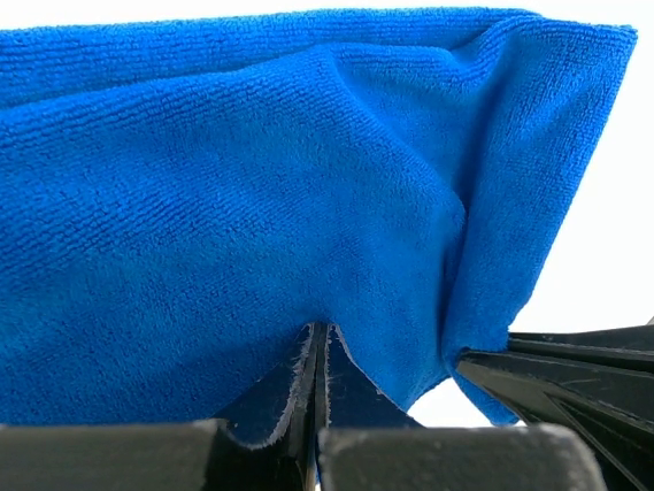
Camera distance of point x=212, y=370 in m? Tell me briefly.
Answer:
Approximately 0.128 meters.
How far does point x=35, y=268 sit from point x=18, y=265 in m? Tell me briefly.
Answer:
About 0.003 meters, straight-line.
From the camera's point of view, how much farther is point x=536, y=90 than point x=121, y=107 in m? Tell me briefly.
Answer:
I'd say 0.045 meters.
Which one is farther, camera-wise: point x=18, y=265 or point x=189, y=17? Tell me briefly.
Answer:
Point x=189, y=17.
